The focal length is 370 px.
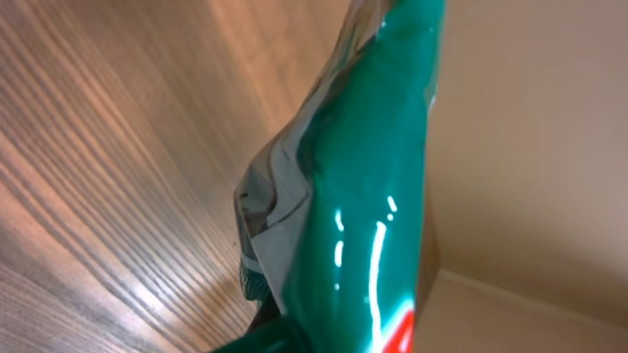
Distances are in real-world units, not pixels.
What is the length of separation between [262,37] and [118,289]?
11.95 inches

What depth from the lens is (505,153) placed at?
0.754m

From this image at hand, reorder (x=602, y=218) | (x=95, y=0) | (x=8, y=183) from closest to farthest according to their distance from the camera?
(x=8, y=183) → (x=95, y=0) → (x=602, y=218)

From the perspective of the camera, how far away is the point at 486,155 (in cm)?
78.4

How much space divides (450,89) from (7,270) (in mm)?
712

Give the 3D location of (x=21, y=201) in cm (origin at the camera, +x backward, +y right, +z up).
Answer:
(-26.9, -21.5, -1.8)

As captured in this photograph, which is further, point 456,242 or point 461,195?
point 456,242

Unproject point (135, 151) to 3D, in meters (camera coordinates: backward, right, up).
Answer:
(-0.330, -0.160, 0.023)

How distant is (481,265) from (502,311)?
0.451ft

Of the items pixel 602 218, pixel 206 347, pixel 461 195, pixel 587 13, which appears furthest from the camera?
pixel 461 195

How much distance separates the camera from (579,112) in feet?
2.025

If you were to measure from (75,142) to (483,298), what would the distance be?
3.673ft

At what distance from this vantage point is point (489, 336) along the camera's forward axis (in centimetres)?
100.9

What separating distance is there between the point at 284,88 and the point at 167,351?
33.1 centimetres

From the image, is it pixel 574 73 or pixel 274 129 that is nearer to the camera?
pixel 274 129

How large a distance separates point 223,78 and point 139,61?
92 mm

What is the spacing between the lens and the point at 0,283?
268mm

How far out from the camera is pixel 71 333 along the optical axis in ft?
1.024

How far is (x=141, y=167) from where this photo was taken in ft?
1.104

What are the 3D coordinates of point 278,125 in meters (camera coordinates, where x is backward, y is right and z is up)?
(-0.470, -0.046, 0.065)

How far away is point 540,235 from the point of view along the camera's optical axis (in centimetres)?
85.8

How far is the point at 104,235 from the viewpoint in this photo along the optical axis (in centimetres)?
32.1
